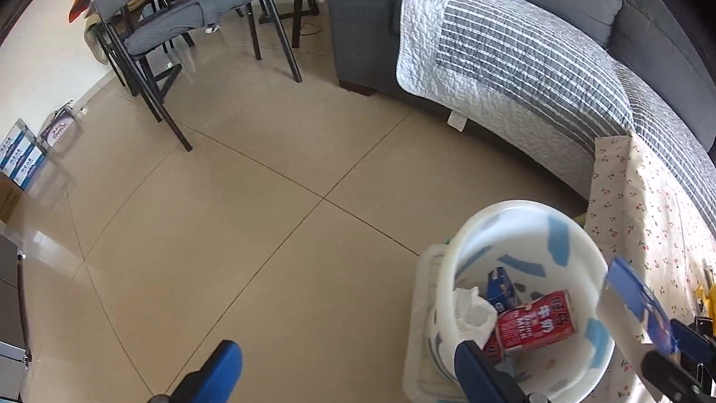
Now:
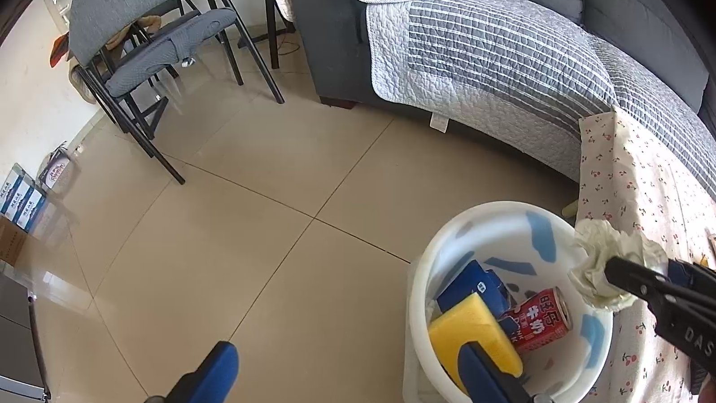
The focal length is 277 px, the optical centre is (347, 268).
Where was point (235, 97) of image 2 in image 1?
[251, 71]
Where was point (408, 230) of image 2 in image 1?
[416, 221]
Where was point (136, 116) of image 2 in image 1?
[149, 79]
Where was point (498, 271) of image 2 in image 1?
[508, 269]
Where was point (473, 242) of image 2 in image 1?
[493, 237]
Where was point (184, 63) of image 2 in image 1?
[208, 28]
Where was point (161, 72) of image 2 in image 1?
[177, 39]
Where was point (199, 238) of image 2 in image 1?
[202, 207]
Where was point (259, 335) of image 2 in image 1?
[256, 311]
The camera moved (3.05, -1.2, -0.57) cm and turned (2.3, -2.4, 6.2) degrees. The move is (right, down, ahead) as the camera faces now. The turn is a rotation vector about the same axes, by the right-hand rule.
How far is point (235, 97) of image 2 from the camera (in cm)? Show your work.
Same point in image 1: (251, 71)
Lens distortion: too large to triangulate
Depth by eye ≈ 93.7 cm
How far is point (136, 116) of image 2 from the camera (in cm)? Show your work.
Same point in image 1: (149, 79)
Lens distortion: too large to triangulate
Depth by eye ≈ 82.5 cm
